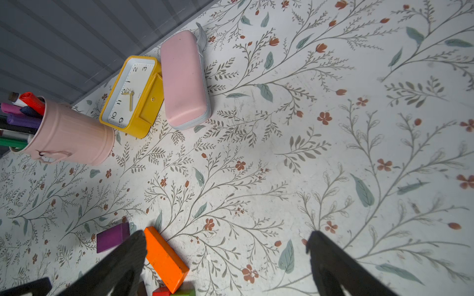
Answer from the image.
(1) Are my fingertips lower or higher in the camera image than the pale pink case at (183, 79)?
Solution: Lower
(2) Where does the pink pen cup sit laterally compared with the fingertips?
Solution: Left 277 millimeters
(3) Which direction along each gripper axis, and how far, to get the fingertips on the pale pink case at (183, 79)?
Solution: Left 78 millimeters, up 56 millimeters, forward 225 millimeters
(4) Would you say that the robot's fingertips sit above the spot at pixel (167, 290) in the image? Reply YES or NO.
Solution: YES
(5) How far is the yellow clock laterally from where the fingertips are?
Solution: Left 193 millimeters
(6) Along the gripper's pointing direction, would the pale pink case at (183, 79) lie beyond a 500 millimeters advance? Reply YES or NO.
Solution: NO
